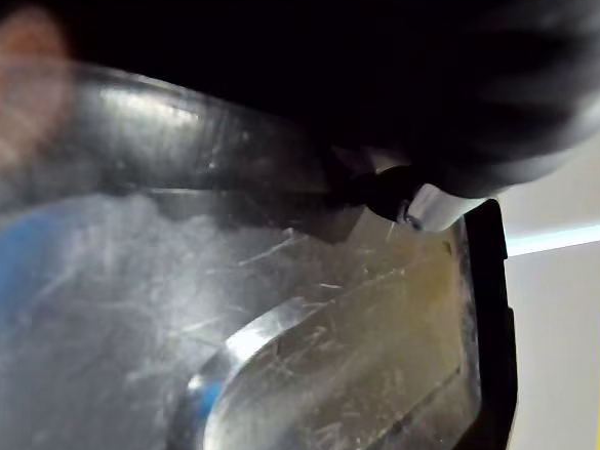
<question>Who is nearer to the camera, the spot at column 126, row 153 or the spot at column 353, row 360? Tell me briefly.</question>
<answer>The spot at column 126, row 153 is closer.</answer>
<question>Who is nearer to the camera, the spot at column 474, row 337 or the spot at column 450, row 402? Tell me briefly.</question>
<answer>The spot at column 450, row 402 is closer.</answer>
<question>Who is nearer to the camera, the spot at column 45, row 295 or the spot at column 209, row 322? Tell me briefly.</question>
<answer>The spot at column 45, row 295 is closer.</answer>
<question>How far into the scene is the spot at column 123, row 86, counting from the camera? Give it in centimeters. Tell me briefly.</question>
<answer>That's 7.4 cm.</answer>
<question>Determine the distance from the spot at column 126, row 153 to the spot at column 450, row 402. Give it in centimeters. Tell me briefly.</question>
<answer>Around 18.8 cm.</answer>
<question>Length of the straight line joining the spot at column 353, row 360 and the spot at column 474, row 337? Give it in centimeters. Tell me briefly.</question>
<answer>I get 11.4 cm.</answer>
